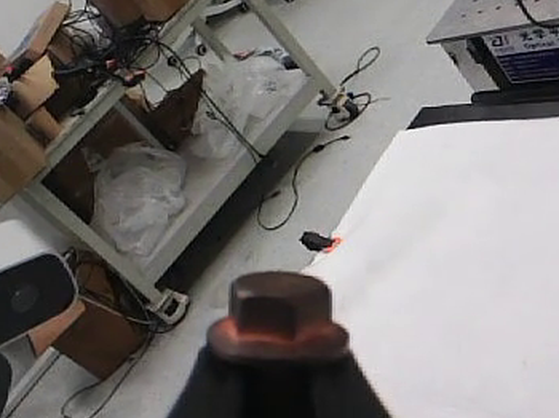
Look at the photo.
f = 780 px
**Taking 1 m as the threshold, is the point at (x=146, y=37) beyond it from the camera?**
yes

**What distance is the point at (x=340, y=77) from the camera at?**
Around 3.03 m.

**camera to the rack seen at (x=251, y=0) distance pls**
About 2.58 m from the camera.

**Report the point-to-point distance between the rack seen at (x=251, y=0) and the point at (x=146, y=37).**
That's roughly 0.37 m.

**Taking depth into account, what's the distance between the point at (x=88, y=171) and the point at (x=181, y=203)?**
About 0.46 m.

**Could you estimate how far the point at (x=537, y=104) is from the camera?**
The depth is 0.79 m.

